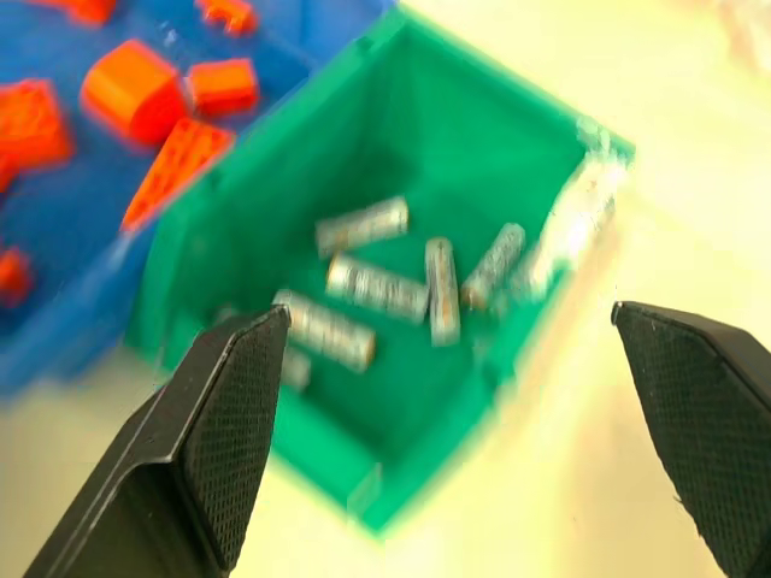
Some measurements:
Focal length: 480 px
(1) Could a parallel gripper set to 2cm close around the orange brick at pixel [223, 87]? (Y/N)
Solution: N
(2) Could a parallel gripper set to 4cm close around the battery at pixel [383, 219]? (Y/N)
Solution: Y
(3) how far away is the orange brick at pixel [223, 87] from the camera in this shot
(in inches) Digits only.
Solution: 9.6
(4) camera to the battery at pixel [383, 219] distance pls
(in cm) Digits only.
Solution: 24.1
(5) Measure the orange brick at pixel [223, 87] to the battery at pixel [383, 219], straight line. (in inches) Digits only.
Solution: 4.3
